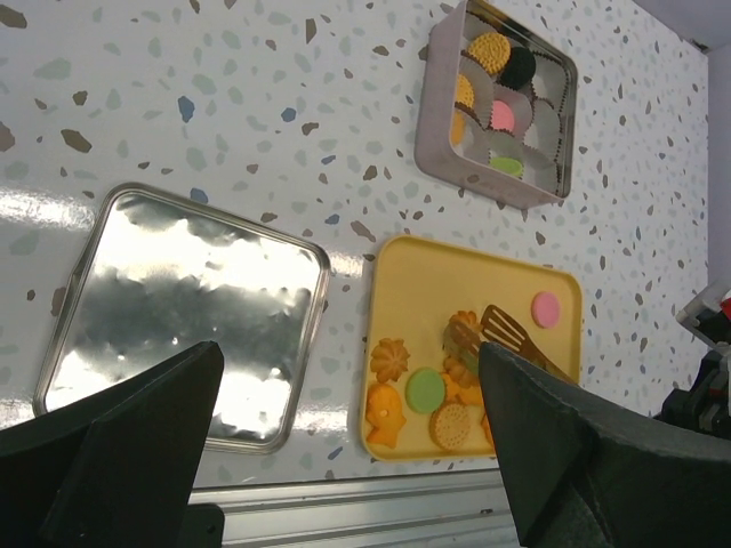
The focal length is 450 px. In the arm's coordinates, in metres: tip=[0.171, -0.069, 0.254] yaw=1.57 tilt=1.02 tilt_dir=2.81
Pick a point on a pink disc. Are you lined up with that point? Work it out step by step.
Pink disc: at (544, 308)
Going straight down, the gripper lands at: (219, 331)
Gap right in the picture ≈ 0.379 m
Gap up in the picture ≈ 0.023 m
Picture right, in the arm's axes = (cos(yaw), sin(yaw)) = (cos(1.57), sin(1.57)) = (0.001, 1.000)
Picture up, in the arm's axes = (-sin(yaw), cos(yaw)) = (-1.000, 0.001)
Move = gap right × picture right + gap up × picture up = 0.379 × (0.001, 1.000) + 0.023 × (-1.000, 0.001) = (-0.023, 0.379) m
New position = tip + move = (0.171, -0.069) + (-0.023, 0.379) = (0.148, 0.310) m
Distance to move = √((-0.023)² + 0.379²) = 0.380 m
Lined up (within 0.02 m)? 0.380 ≥ 0.02, so no
